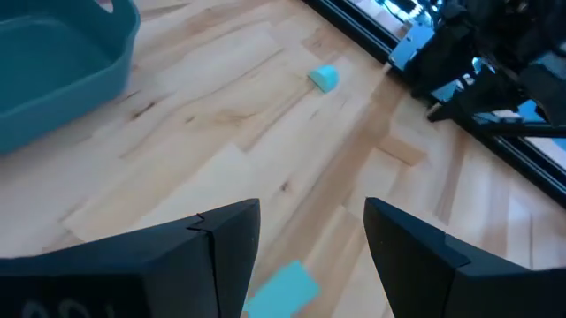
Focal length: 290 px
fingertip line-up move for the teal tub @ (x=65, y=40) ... 22.6 centimetres left, 7.3 centimetres up
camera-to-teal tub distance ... 27.7 centimetres
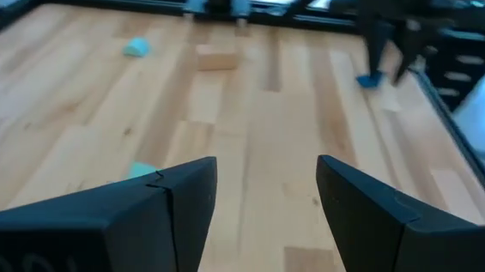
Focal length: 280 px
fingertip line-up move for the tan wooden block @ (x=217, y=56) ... 4.7 centimetres left, 0.1 centimetres up
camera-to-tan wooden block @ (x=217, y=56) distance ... 43.3 centimetres
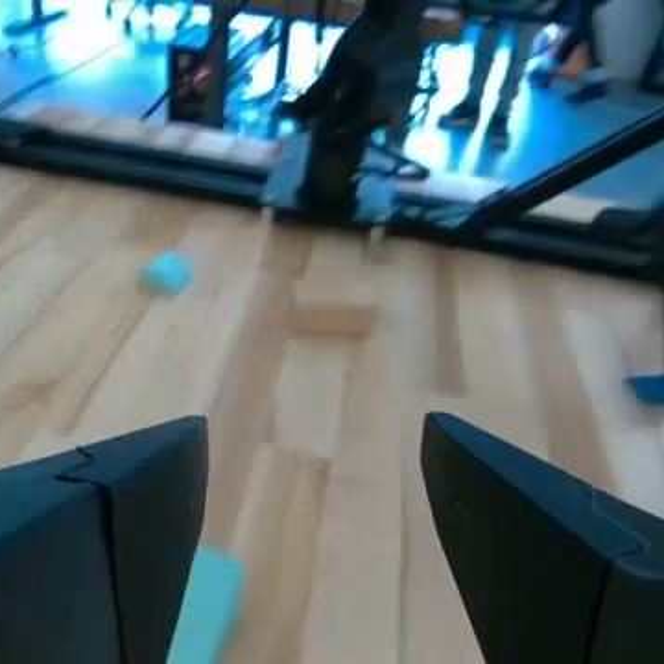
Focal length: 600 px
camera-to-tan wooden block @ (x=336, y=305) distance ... 45.2 centimetres
